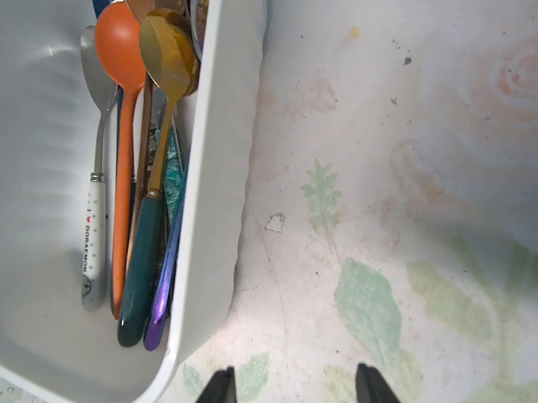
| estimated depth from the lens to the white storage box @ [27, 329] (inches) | 7 |
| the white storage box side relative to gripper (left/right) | left |
